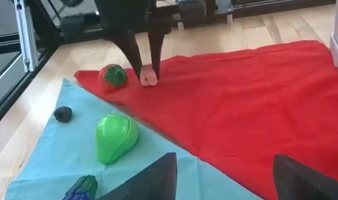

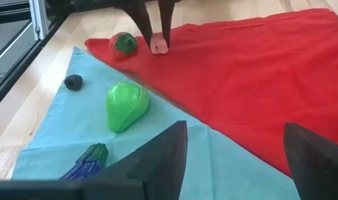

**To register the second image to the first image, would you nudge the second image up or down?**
Down.

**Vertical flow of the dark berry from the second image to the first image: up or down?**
Down.

